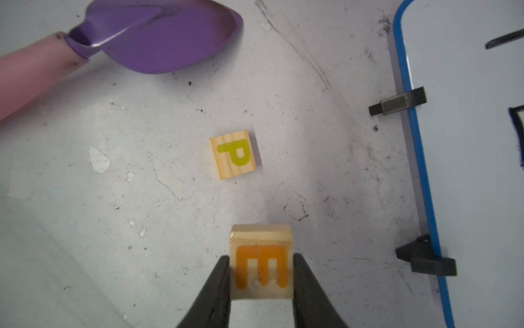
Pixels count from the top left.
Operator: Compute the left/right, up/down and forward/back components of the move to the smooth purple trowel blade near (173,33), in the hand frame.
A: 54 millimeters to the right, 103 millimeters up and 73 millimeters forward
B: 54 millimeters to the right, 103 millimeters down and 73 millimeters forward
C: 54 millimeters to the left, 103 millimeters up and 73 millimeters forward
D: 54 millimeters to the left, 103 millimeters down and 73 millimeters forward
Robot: C
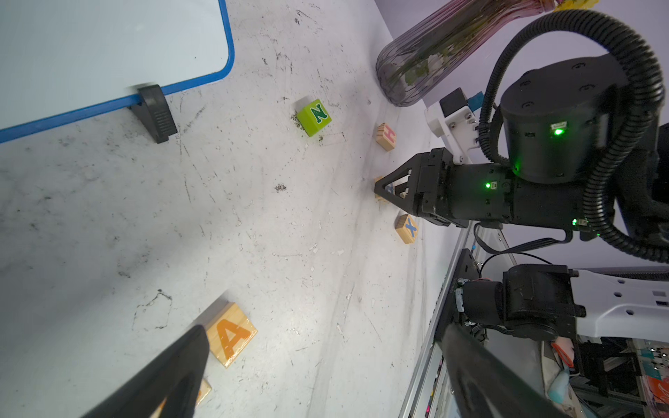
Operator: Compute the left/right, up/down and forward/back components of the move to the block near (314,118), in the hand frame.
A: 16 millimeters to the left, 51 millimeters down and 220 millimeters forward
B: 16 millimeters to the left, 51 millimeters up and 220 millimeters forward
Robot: B
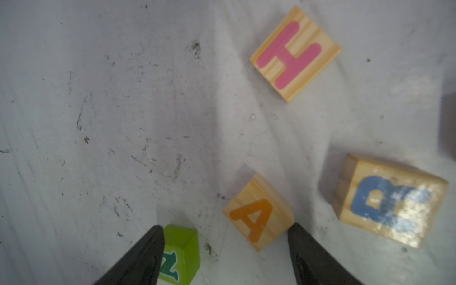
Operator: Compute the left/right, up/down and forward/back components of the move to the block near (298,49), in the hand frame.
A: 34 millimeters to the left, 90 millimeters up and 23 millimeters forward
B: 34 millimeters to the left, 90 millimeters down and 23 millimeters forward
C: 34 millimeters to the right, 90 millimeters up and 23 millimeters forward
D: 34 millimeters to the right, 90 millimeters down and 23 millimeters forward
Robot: C
